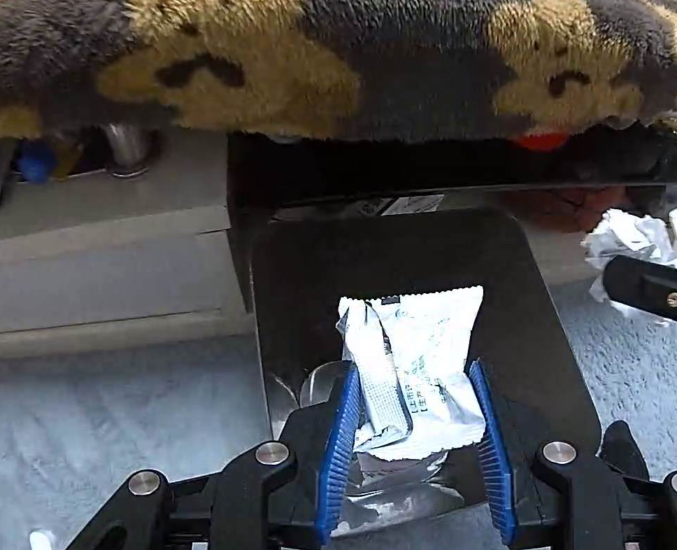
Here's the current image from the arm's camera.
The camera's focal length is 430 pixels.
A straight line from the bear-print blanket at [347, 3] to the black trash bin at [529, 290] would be 8.4 inches long.
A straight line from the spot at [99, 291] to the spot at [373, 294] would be 10.7 inches long.
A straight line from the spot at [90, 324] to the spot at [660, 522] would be 19.6 inches long.
